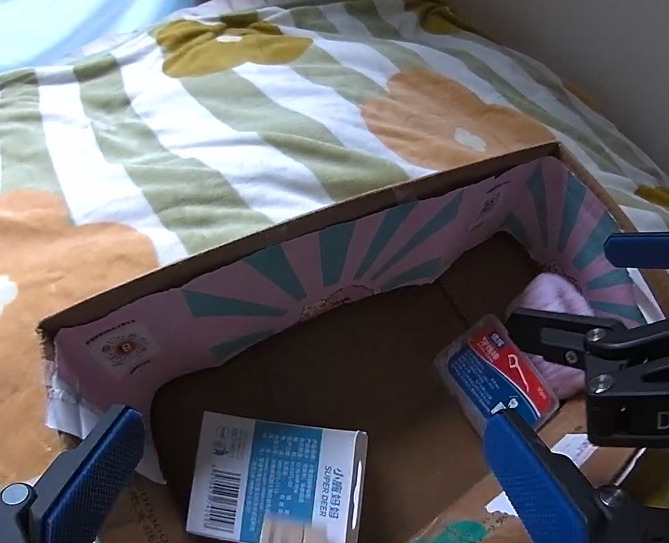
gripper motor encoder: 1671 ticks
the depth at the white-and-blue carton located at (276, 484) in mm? ~177 mm
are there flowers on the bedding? yes, there are
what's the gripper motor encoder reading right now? the gripper motor encoder reads 1671 ticks.
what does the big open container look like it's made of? it seems to be made of cardboard.
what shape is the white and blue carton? it's a rectangular box shape.
